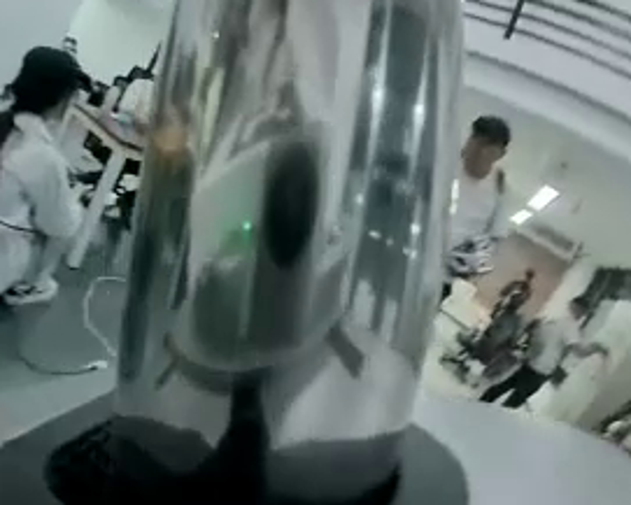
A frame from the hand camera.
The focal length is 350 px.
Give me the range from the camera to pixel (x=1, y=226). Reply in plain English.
That's 30.8 inches.
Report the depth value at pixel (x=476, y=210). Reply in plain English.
It's about 66.5 inches away.
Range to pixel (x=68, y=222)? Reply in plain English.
The depth is 40.9 inches.
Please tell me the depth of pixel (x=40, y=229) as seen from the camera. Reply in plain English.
Pixel (x=40, y=229) sits about 37.3 inches away.
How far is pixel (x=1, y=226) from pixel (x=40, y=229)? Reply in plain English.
About 6.5 inches.
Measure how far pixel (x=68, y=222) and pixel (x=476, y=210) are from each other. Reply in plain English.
Around 69.6 inches, point to point.
